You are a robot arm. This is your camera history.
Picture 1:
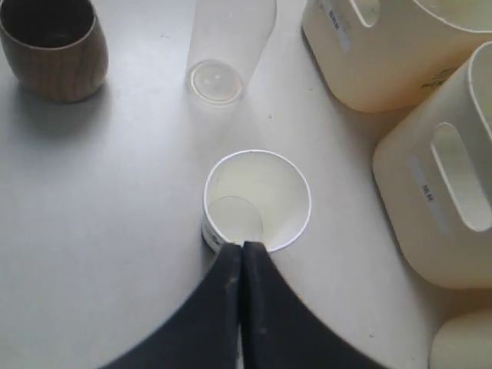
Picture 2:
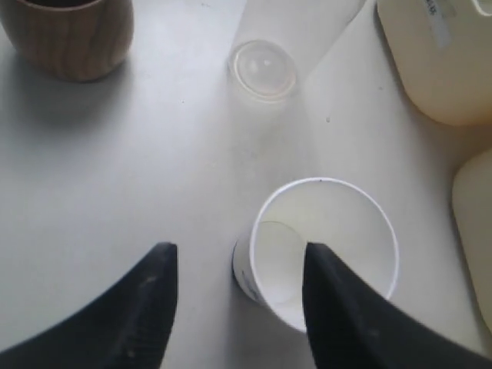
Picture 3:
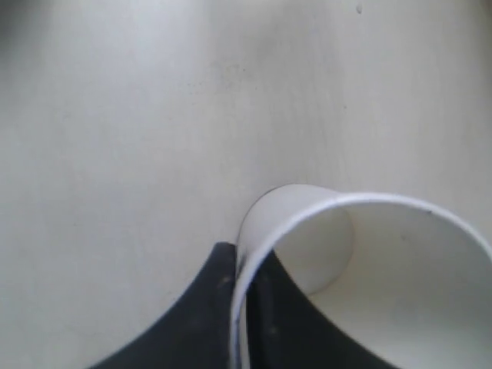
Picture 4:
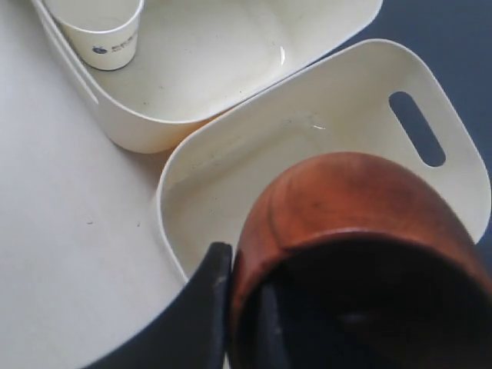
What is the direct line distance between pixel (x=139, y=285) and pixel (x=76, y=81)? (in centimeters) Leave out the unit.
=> 17.9
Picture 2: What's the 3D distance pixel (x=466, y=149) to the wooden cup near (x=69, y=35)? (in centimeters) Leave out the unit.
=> 31.3
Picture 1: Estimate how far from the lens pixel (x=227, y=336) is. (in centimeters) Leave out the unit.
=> 6.9
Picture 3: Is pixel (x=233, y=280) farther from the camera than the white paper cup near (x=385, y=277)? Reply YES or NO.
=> NO
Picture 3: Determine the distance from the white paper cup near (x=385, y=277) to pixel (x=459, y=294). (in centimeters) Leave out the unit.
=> 3.3
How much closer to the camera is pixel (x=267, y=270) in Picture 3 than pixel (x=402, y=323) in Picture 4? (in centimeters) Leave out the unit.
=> 2.5
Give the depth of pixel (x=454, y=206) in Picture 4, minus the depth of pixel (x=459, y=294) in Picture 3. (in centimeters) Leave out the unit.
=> 19.0
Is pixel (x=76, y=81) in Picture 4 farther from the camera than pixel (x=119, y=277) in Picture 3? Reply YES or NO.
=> YES
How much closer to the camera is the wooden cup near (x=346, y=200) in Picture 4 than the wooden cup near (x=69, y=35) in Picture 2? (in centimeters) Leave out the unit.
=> 11.4
